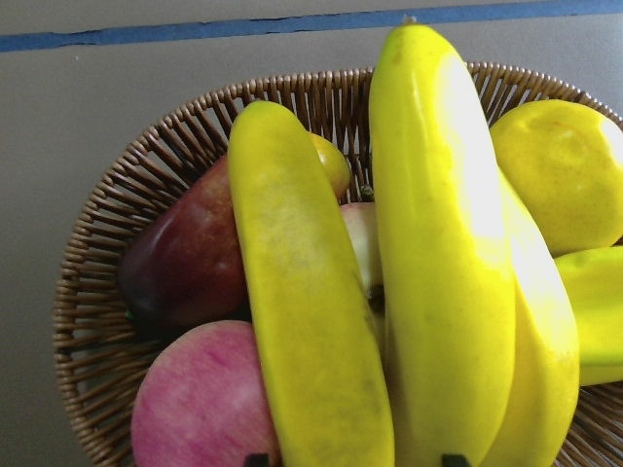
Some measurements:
[INFO] depth order the point at (157, 347) vs the point at (529, 448) - farther: The point at (157, 347).
[INFO] nearer item, the point at (374, 237) vs the point at (68, 143): The point at (374, 237).
[INFO] the point at (270, 305) camera range: 5.7 in.
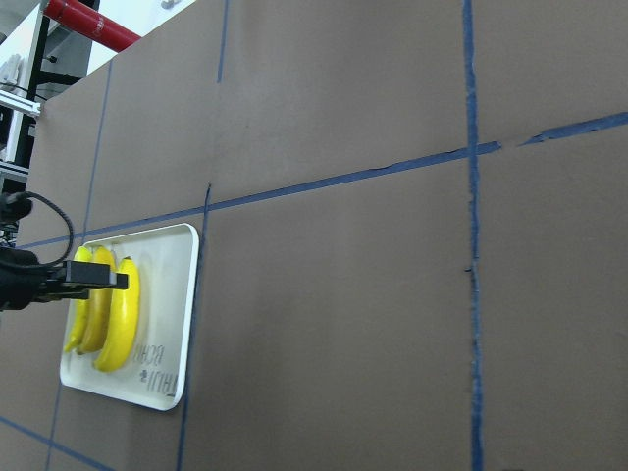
[INFO] depth order the point at (31, 240) vs the point at (362, 253) - farther: The point at (31, 240).
[INFO] nearer item, the point at (163, 41) vs the point at (44, 188): The point at (163, 41).
[INFO] the point at (487, 341) camera range: 15.1 in.
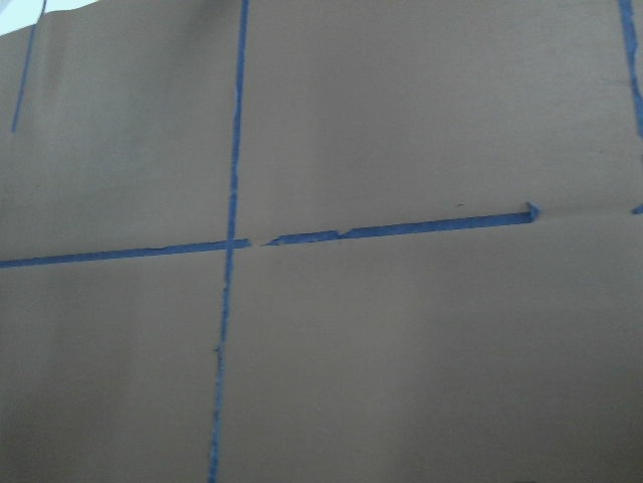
[INFO] depth order the point at (134, 34) vs the point at (358, 29) - farther: The point at (134, 34).
[INFO] nearer item, the point at (30, 254) vs the point at (288, 133): The point at (288, 133).
[INFO] the point at (216, 407) camera range: 18.5 in.
